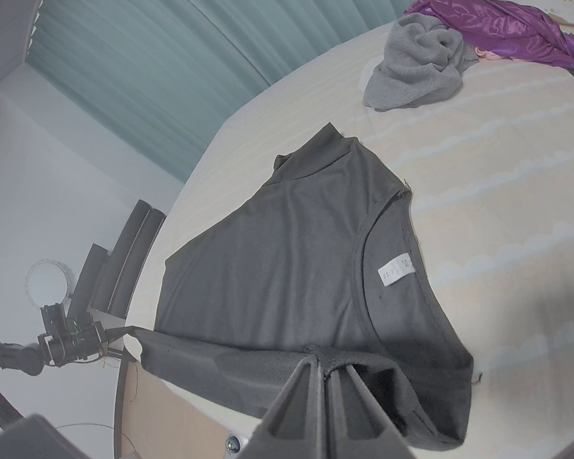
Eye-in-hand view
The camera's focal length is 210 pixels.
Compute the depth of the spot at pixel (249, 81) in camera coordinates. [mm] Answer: Roughly 1405 millimetres.
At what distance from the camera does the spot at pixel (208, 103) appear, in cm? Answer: The camera is 161.1 centimetres from the spot at pixel (208, 103).
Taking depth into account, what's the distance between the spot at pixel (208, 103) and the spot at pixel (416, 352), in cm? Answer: That's roughly 203.8 centimetres.
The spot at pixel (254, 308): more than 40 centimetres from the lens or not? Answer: no
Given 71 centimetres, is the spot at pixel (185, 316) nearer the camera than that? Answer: yes
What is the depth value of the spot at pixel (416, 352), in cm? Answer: It's roughly 12.1 centimetres from the lens.
